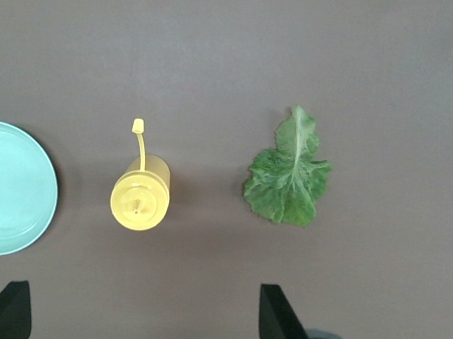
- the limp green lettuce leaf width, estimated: 105 millimetres
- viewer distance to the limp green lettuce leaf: 556 millimetres
